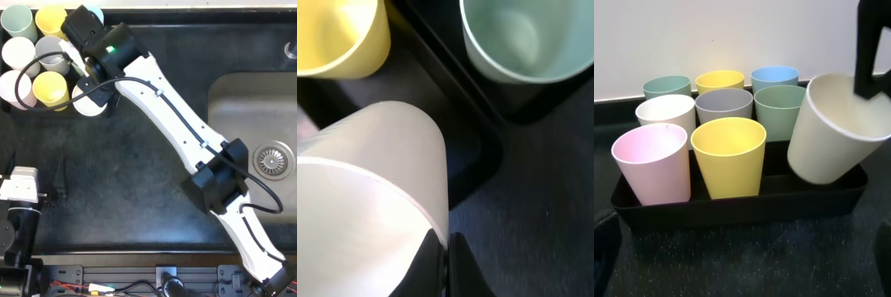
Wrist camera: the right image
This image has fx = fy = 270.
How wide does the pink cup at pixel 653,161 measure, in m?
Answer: 0.067 metres
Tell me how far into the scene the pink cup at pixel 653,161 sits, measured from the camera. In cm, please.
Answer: 24.7 centimetres
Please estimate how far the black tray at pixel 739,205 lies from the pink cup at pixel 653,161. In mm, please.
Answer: 93 millimetres
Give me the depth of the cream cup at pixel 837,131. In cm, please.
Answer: 18.4 centimetres
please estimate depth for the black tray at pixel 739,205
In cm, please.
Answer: 26.4 centimetres
